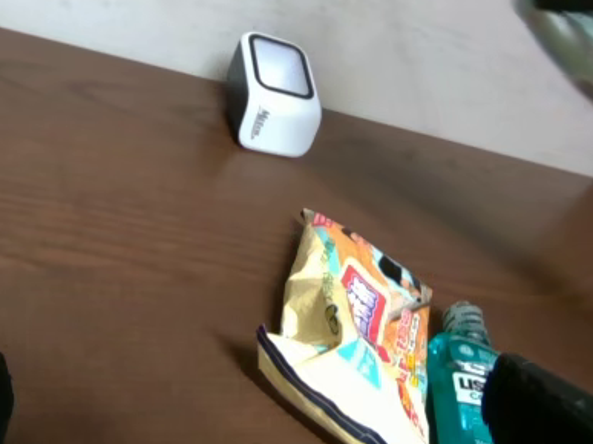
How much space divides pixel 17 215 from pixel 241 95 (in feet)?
0.886

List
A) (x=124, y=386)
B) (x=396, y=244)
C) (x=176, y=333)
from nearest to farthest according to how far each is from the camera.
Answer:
(x=124, y=386), (x=176, y=333), (x=396, y=244)

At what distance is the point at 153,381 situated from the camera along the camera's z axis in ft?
0.922

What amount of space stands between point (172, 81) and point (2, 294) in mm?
369

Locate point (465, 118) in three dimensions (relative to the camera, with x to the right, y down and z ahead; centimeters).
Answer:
(26.7, -16.6, 82.1)

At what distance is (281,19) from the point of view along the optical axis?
607mm

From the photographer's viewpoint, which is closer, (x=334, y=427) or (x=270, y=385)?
(x=334, y=427)

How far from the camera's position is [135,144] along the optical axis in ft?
1.464

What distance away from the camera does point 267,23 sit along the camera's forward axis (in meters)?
0.605

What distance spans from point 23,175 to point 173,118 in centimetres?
19.2

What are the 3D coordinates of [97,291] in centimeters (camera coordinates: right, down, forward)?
(-12.8, 4.5, 30.9)

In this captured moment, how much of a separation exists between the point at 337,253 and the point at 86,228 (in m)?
0.181

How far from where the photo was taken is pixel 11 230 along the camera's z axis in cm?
31.2

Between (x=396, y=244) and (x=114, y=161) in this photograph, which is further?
(x=396, y=244)

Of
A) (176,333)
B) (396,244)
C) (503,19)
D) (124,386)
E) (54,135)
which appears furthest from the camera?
(503,19)

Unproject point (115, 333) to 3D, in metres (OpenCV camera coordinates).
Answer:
(-0.109, 0.067, 0.292)

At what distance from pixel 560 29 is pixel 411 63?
1.392 feet

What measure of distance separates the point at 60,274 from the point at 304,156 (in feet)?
1.094

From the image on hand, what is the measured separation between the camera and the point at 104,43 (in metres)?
0.553

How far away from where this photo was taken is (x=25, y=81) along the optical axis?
0.445m

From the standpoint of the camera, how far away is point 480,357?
371mm

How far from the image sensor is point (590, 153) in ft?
3.236
